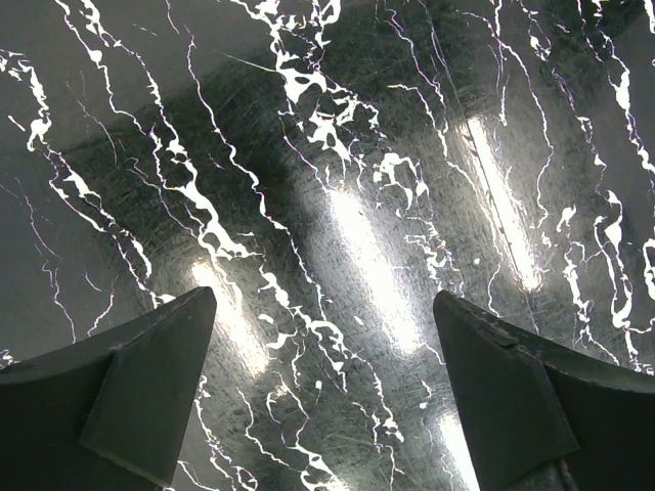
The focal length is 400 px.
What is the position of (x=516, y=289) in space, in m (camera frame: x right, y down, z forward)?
(0.151, 0.033, 0.319)

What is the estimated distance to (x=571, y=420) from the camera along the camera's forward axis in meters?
0.067

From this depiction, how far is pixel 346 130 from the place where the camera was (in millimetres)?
274

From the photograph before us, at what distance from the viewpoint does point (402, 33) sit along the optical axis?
26.7cm

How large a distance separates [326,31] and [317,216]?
12.2 centimetres

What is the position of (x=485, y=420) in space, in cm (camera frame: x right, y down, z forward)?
(4.1, 4.5, 10.4)

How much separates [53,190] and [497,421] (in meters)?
0.279

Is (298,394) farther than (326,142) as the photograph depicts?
Yes

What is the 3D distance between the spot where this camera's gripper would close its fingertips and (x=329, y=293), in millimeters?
146

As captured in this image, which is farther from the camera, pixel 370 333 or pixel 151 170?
pixel 370 333

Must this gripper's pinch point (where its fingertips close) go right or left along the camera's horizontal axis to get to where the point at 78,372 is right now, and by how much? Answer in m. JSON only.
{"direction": "left", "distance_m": 0.043}

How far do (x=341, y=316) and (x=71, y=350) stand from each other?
0.739 feet

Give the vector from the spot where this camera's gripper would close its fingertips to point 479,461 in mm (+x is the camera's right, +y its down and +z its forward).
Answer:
(43, 39, -42)

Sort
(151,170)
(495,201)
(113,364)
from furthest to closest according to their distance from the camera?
(495,201) > (151,170) > (113,364)

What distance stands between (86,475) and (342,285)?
0.229 meters

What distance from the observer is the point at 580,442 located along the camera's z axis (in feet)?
0.213

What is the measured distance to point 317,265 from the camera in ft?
0.949

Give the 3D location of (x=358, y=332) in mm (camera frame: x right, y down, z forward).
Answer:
(23, 64, 305)

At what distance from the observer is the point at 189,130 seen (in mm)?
258

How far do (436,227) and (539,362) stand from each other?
0.732ft

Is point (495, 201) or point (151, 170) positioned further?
point (495, 201)

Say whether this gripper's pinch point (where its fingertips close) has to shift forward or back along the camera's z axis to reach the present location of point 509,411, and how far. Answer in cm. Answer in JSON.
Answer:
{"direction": "back", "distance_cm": 5.9}

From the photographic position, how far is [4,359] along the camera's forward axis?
267 millimetres

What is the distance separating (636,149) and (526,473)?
0.331 meters

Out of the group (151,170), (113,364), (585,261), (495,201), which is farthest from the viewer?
(585,261)

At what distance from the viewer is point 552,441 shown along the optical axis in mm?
73

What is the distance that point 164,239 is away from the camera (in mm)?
269
